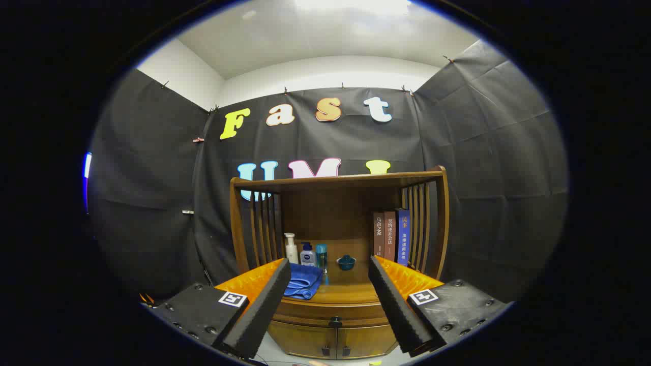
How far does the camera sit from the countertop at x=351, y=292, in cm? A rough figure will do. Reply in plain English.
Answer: The estimated depth of the countertop at x=351, y=292 from the camera is 42 cm.
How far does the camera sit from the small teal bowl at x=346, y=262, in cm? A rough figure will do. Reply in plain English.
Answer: The estimated depth of the small teal bowl at x=346, y=262 from the camera is 59 cm.
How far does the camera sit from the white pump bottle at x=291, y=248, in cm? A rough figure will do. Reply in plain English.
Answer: The estimated depth of the white pump bottle at x=291, y=248 from the camera is 60 cm.
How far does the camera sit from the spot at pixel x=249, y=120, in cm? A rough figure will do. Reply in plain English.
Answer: The estimated depth of the spot at pixel x=249, y=120 from the camera is 119 cm.
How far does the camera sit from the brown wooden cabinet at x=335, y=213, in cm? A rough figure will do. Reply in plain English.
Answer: The estimated depth of the brown wooden cabinet at x=335, y=213 from the camera is 73 cm.
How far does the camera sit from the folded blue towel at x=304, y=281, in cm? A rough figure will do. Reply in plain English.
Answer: The estimated depth of the folded blue towel at x=304, y=281 from the camera is 42 cm.
